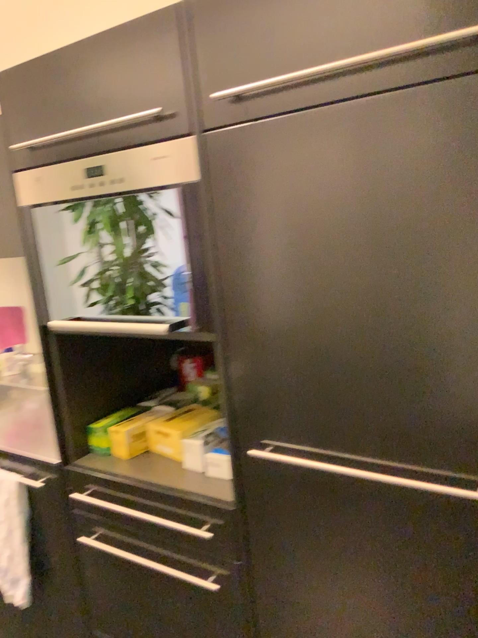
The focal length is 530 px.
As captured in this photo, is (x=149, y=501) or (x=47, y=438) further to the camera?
(x=47, y=438)

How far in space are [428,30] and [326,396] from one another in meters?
0.60

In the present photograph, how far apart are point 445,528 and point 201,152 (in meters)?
0.78

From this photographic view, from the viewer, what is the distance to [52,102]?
46.7 inches

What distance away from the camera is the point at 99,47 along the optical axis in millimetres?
1066

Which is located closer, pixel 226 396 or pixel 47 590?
pixel 226 396

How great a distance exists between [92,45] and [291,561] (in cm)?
112

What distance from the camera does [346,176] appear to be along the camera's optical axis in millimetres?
846

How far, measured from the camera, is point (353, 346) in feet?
2.95

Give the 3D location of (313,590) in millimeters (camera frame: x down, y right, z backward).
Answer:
(564, 154, -1071)

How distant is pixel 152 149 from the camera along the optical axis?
1.06 meters

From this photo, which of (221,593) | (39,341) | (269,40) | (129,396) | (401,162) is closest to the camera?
(401,162)

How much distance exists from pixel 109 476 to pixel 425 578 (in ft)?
2.64

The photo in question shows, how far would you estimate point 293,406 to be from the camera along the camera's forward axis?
994 millimetres

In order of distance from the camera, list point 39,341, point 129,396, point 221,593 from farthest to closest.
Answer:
1. point 39,341
2. point 129,396
3. point 221,593

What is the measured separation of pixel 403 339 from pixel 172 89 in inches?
24.4

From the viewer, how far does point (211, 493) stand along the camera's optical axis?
1.17 metres

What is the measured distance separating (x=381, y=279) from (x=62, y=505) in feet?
3.90

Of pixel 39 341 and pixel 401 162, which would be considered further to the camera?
pixel 39 341

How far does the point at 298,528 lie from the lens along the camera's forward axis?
41.6 inches

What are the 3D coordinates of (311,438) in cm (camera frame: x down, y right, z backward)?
(24, 14, -100)

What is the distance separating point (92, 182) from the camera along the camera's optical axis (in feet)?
3.91

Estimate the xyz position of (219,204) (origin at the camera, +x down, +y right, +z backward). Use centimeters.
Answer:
(-20, -3, -98)
